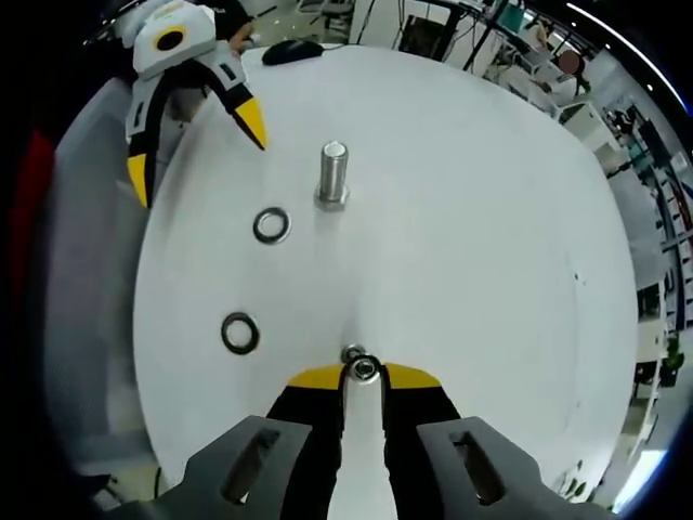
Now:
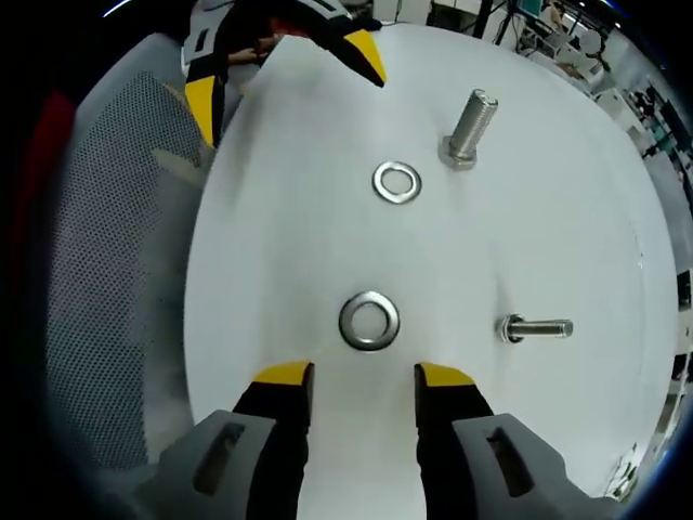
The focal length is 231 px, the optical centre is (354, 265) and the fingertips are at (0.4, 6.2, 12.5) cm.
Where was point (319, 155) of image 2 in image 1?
[222, 202]
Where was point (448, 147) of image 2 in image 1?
[319, 192]
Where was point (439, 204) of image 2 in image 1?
[308, 241]
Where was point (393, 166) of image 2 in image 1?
[271, 212]
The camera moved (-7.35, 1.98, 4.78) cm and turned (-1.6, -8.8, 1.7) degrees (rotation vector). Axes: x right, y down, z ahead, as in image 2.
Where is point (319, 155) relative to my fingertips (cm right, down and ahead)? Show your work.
Match in image 1: (222, 202)
Lens distortion: too large to triangulate
Depth by eye ≈ 16.2 cm
Right of the camera ≈ -2.7 cm
Down from the camera ≈ -8.5 cm
Offset = (right, down, depth) - fingertips = (-2.7, -8.5, 16.2) - (0.4, 6.2, 12.5) = (-3.1, -14.7, 3.7) cm
Would closing now pinch that exact spot? no
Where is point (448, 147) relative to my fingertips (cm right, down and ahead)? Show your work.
Match in image 1: (319, 192)
Lens distortion: too large to triangulate
Depth by eye ≈ 14.9 cm
Right of the camera ≈ 7.2 cm
Down from the camera ≈ -9.0 cm
Offset = (right, down, depth) - fingertips = (7.2, -9.0, 14.9) - (0.4, 6.2, 12.5) = (6.8, -15.2, 2.4) cm
Would closing now pinch that exact spot? no
